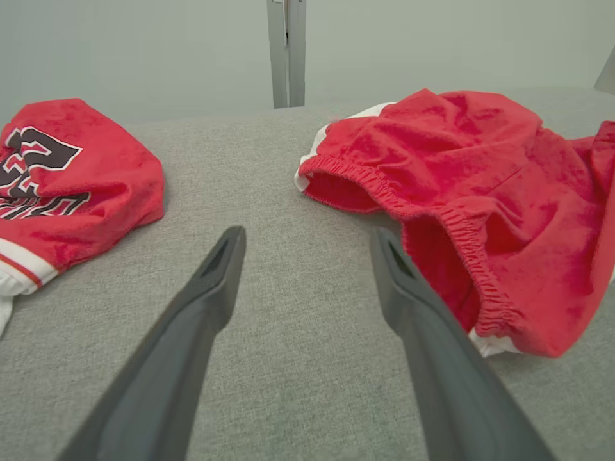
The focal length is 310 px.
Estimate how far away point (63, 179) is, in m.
0.23
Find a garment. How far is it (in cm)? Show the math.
Position in the image: (526, 207)
Edges: (406, 98), (610, 280)
Apparent size = √((610 - 406)² + (280 - 98)²) = 273 px
Real size ≈ 21.5 cm
Distance = focal length × real size / apparent size = 310 × 21.5 / 273 = 24.4 cm
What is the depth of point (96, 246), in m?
0.21
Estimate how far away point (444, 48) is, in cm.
74.6
